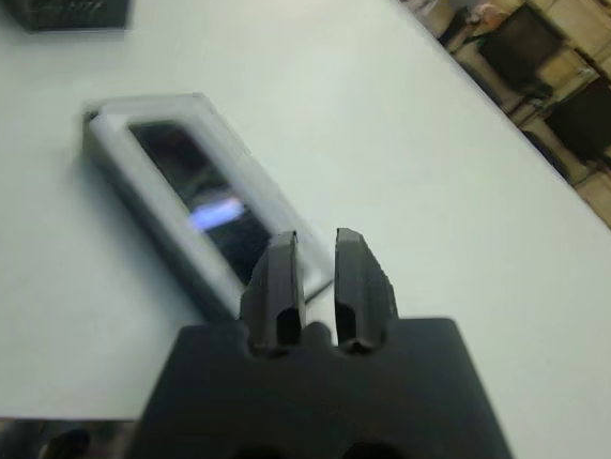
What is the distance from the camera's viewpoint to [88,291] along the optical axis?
106 mm

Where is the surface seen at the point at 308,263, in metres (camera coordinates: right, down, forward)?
(0.001, 0.014, 0.125)

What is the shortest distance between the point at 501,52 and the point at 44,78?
8.869 feet

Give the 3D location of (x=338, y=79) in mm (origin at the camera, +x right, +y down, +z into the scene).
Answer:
(29, -130, 284)

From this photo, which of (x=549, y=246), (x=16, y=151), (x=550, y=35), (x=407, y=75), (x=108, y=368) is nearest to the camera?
(x=108, y=368)

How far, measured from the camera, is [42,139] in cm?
12.7

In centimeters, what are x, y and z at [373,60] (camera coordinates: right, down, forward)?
(7.5, -18.3, 35.5)

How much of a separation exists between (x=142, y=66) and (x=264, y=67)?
86mm

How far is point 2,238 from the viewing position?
10.3 cm

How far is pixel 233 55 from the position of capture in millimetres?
224

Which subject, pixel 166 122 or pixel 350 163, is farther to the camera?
pixel 350 163

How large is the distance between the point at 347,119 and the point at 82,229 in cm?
19.6

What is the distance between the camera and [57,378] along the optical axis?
0.294ft

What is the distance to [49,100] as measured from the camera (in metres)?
0.14

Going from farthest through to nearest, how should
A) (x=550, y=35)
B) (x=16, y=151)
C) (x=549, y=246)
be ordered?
(x=550, y=35) > (x=549, y=246) > (x=16, y=151)

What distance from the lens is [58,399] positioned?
0.09 metres

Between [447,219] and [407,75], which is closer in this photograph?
[447,219]

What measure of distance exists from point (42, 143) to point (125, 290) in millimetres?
67

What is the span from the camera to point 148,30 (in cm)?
19.4

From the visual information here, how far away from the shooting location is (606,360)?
0.23 m

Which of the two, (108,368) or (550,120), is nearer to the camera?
(108,368)

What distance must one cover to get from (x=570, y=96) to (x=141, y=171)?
2733mm

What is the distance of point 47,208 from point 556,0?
3.32m
